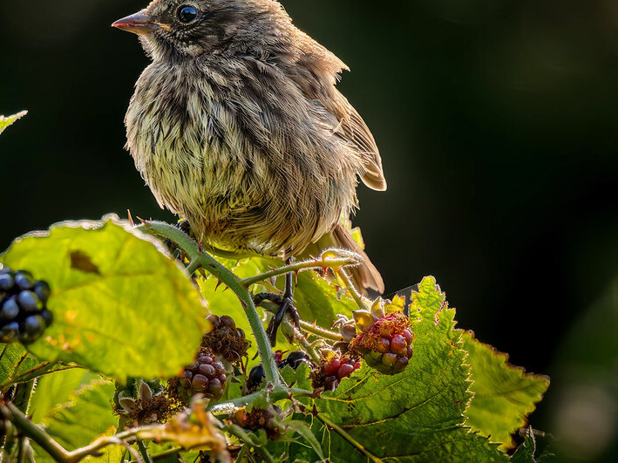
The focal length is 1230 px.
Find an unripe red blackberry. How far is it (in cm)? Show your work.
Pixel: (386, 343)
Edges: (367, 363), (410, 320)
Size in the image = sqrt((410 - 367)^2 + (363 - 320)^2) = 61 px
Physical size: about 1.7 cm
Distance = focal length * physical size / size in the image = 1230 * 1.7 / 61 = 34.3 cm
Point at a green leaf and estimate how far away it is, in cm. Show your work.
Pixel: (112, 299)
Edges: (19, 238), (193, 355)
Size in the image = sqrt((193 - 19)^2 + (355 - 238)^2) = 210 px
Physical size: about 4.7 cm
Distance = focal length * physical size / size in the image = 1230 * 4.7 / 210 = 27.5 cm
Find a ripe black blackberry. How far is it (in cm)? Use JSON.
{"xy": [7, 305], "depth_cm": 26.6}
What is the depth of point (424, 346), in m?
0.354
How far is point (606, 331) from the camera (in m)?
0.369
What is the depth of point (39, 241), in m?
0.279
